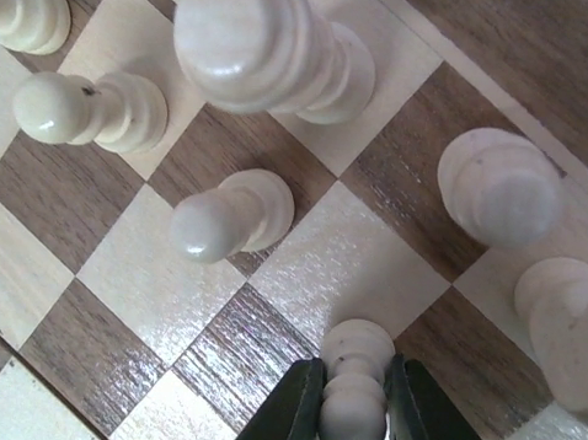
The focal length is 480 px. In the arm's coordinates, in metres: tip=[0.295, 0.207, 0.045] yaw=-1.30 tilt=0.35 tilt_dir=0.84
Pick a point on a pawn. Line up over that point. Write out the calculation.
Pawn: at (19, 6)
Going straight down, the gripper lands at: (356, 388)
Error right in the image ≈ -0.064 m
Error up in the image ≈ 0.074 m
Image right, in the arm's axes = (cos(yaw), sin(yaw)) = (cos(-1.30), sin(-1.30)) = (0.267, -0.964)
Image up, in the arm's axes = (-sin(yaw), cos(yaw)) = (0.964, 0.267)
Move = error right · image right + error up · image up = -0.064 · (0.267, -0.964) + 0.074 · (0.964, 0.267) = (0.054, 0.081) m
New position = tip + move = (0.295, 0.207) + (0.054, 0.081) = (0.349, 0.288) m
Length of the move = √(0.054² + 0.081²) = 0.097 m
Lined up before moving (within 0.02 m)? 0.097 ≥ 0.02, so no
